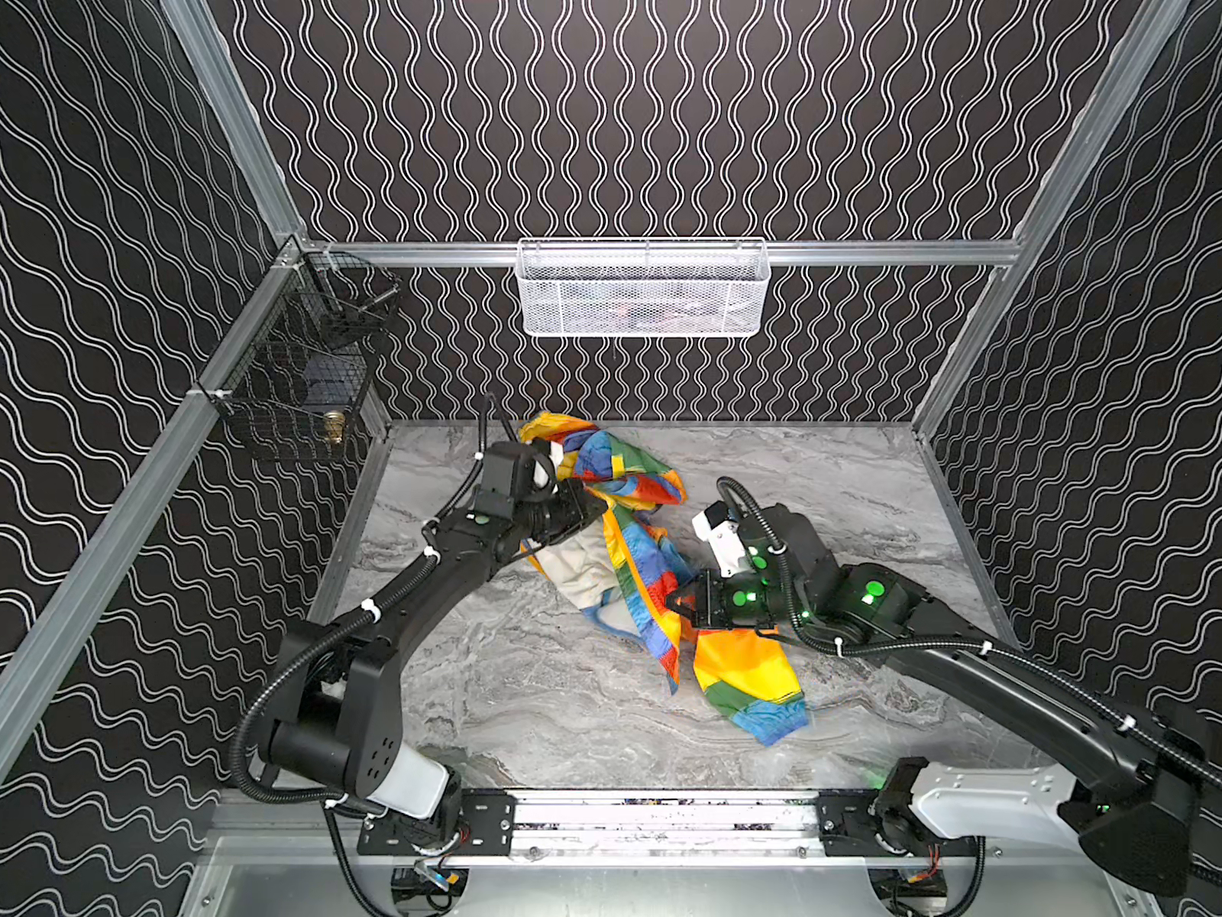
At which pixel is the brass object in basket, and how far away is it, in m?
(334, 418), 0.824 m
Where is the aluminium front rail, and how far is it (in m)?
(598, 831), 0.762 m
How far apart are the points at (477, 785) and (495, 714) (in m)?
0.096
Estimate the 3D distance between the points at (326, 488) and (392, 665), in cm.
72.9
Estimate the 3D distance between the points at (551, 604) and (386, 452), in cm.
51.5
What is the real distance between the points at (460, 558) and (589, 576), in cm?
39.5
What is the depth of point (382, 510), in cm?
108.2
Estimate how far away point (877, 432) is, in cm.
121.3
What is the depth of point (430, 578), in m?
0.543
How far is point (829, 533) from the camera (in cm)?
105.0
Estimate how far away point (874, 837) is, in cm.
73.8
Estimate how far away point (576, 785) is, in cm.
79.0
